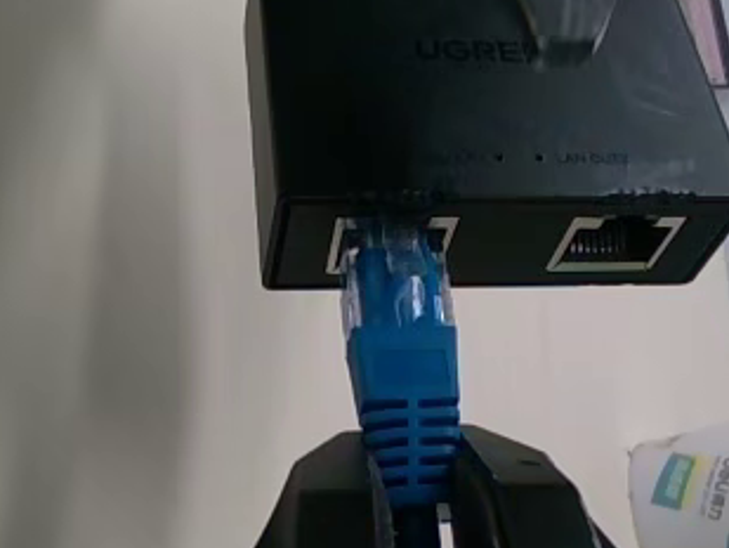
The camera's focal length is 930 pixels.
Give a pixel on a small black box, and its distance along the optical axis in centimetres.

(484, 105), 12 centimeters

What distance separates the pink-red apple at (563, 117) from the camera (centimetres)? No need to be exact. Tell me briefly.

I can't see the pink-red apple here.

